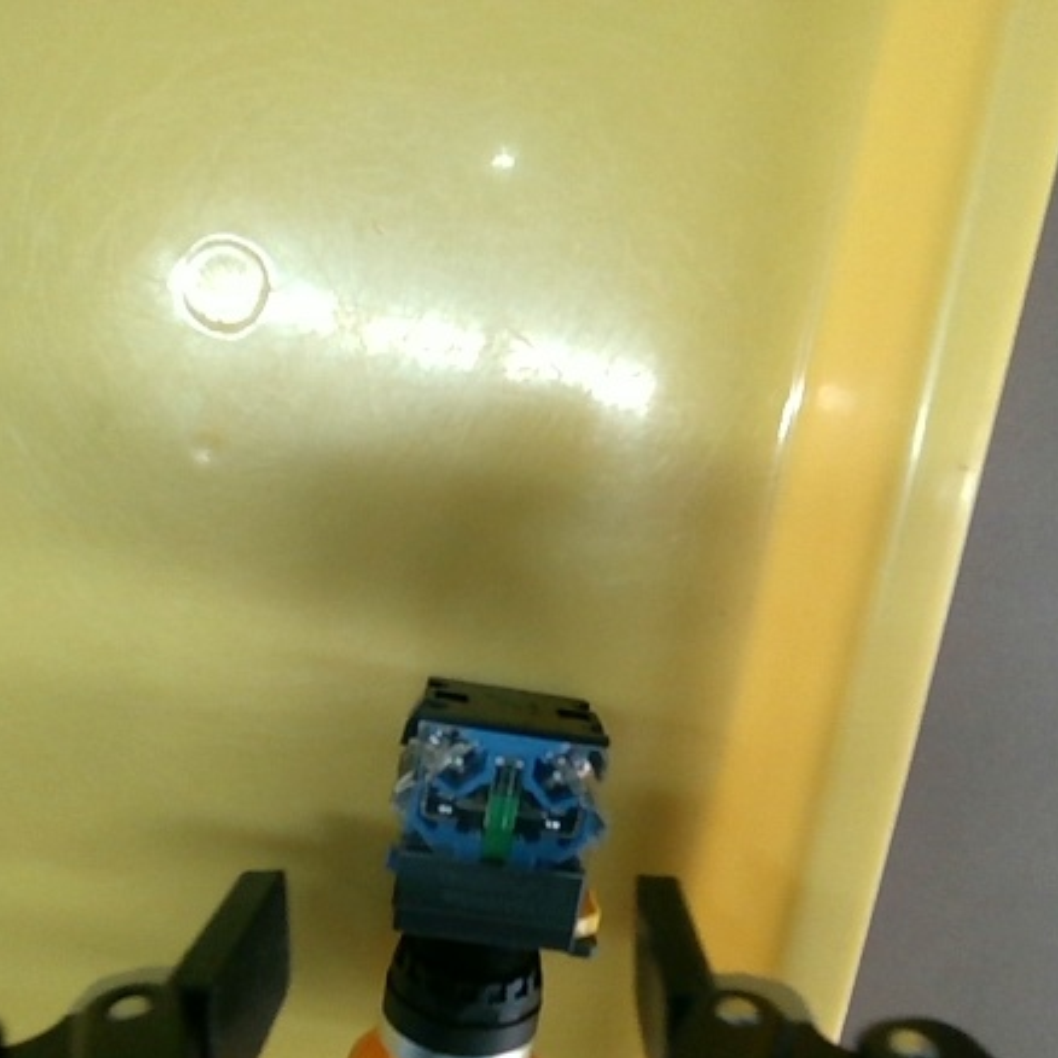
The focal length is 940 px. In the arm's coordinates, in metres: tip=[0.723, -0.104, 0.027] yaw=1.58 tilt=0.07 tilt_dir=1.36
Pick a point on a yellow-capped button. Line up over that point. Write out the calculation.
Yellow-capped button: at (493, 846)
Spot straight below the gripper: (466, 923)
Error right in the image: about 0.004 m
Error up in the image: about 0.015 m
Image right, in the arm's axes = (cos(yaw), sin(yaw)) = (cos(1.58), sin(1.58)) = (-0.009, 1.000)
Image up, in the arm's axes = (-sin(yaw), cos(yaw)) = (-1.000, -0.009)
Move = error right * image right + error up * image up = 0.004 * (-0.009, 1.000) + 0.015 * (-1.000, -0.009) = (-0.015, 0.004) m
New position = tip + move = (0.723, -0.104) + (-0.015, 0.004) = (0.708, -0.100) m
Distance to move = sqrt((-0.015)^2 + 0.004^2) = 0.016 m
Already lined up (within 0.02 m)? 0.016 < 0.02, so yes
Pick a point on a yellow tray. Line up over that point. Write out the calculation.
Yellow tray: at (235, 486)
Spot straight below the gripper: (466, 923)
Error right in the image: about -0.041 m
Error up in the image: about 0.076 m
Image right, in the arm's axes = (cos(yaw), sin(yaw)) = (cos(1.58), sin(1.58)) = (-0.009, 1.000)
Image up, in the arm's axes = (-sin(yaw), cos(yaw)) = (-1.000, -0.009)
Move = error right * image right + error up * image up = -0.041 * (-0.009, 1.000) + 0.076 * (-1.000, -0.009) = (-0.076, -0.042) m
New position = tip + move = (0.723, -0.104) + (-0.076, -0.042) = (0.647, -0.146) m
Distance to move = sqrt((-0.076)^2 + (-0.042)^2) = 0.087 m
Already lined up (within 0.02 m)? 0.087 >= 0.02, so no
